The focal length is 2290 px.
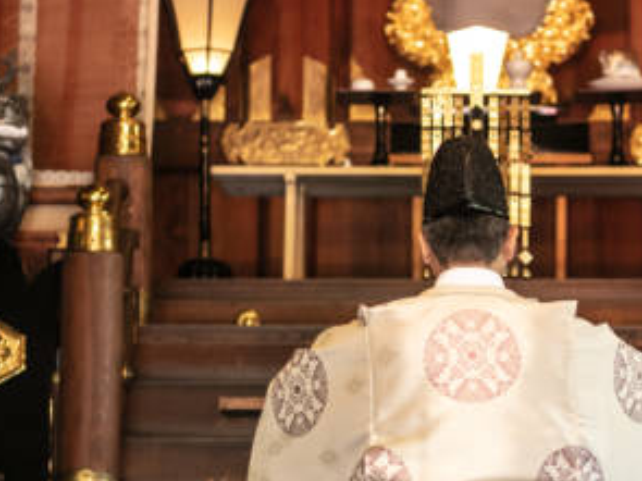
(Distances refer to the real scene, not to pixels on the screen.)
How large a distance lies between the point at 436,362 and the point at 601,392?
360 mm

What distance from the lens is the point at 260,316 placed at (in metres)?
8.12

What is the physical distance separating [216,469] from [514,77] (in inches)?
119

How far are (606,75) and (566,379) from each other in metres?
5.48

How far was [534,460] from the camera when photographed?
4.63m

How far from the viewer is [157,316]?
326 inches

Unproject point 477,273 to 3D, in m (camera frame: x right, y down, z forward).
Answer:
(0.33, 0.07, 4.78)

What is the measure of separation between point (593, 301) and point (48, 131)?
2.31 metres

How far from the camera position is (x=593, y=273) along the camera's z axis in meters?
10.3

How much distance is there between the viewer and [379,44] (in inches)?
418

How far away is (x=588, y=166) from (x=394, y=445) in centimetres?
511

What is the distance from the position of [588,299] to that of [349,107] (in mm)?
2596

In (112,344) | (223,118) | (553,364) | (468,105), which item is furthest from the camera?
(223,118)

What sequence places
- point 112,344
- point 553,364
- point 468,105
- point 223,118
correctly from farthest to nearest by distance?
point 223,118
point 468,105
point 112,344
point 553,364

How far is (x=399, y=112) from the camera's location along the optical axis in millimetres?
10271

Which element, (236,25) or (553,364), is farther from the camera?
(236,25)

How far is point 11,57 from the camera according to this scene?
9.06 m

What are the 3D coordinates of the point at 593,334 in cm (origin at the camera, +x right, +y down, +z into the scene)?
(57, 20, 480)

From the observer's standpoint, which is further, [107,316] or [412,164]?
[412,164]

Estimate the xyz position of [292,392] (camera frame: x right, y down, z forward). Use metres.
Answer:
(-0.06, 0.33, 4.96)

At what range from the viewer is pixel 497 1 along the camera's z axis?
10.7 m

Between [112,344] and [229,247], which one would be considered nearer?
[112,344]

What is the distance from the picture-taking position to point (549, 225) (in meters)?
10.3
